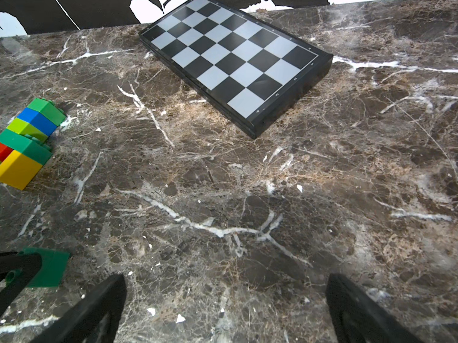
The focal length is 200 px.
> Tell me if the fingertips are on the left or right side of the checkered board at (247, 65) as seen in the image.
1) right
2) left
2) left
> From the camera's view, to reach the checkered board at (247, 65), which way must the yellow lego at (17, 170) travel horizontally?
1) right
2) left
1) right
> which way does the checkered board at (247, 65) move in the image to get to the yellow lego at (17, 170), up or down?
1) up
2) down
2) down
> Would a straight-line move of 20cm from the gripper's fingertips be too short to reach the blue brick at (29, 115)?
1) No
2) Yes
2) Yes
